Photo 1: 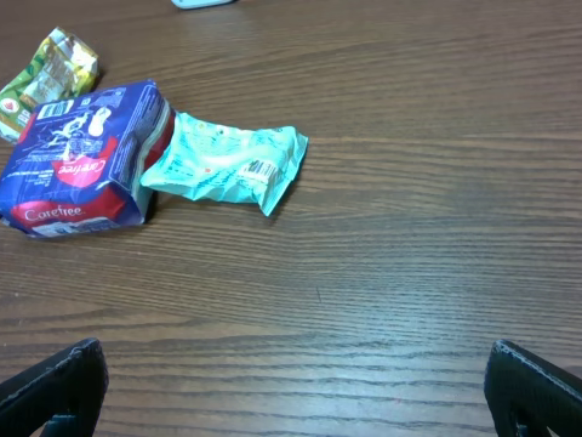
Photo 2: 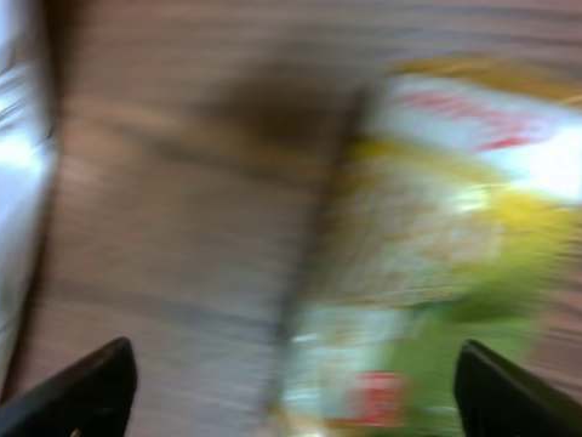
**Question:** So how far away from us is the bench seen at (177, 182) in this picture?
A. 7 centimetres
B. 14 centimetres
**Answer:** B.

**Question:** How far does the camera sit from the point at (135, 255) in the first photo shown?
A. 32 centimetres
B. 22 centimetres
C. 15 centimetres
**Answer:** A.

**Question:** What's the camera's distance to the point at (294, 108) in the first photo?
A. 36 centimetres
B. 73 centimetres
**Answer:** A.

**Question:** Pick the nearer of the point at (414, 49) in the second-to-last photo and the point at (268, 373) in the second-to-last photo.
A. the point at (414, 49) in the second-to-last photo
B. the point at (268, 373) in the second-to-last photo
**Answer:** B.

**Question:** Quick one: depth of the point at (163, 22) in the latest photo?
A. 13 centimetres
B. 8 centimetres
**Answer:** A.

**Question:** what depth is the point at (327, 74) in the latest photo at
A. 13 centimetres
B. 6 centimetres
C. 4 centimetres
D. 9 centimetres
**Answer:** A.

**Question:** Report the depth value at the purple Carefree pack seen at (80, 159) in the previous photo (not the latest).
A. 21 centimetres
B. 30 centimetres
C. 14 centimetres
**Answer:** B.

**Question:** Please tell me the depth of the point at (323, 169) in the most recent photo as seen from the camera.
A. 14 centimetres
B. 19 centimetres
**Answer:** A.

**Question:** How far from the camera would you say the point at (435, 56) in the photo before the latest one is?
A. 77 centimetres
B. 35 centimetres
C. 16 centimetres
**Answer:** B.

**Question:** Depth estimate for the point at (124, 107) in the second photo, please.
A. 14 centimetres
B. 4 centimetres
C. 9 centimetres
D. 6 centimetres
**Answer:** A.

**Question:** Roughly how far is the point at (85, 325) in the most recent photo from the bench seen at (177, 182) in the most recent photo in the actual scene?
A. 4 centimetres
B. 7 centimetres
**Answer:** B.

